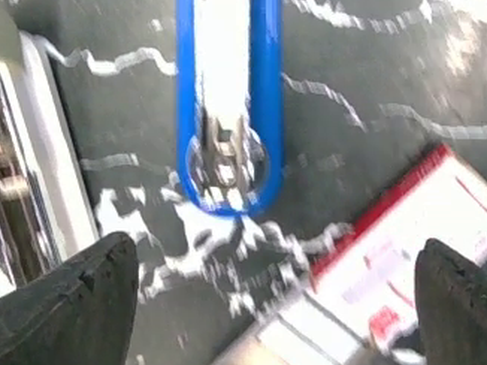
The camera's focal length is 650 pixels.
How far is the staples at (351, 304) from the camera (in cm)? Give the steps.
Actual size ≈ 3.9 cm
Edges: (314, 266), (392, 346)
Size in the image = sqrt((392 - 314)^2 + (346 - 266)^2) = 112 px
Distance = focal length * actual size / size in the image = 650 * 3.9 / 112 = 22.6 cm
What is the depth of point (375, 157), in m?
0.23
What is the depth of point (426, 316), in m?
0.14
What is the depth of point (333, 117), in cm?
23.0
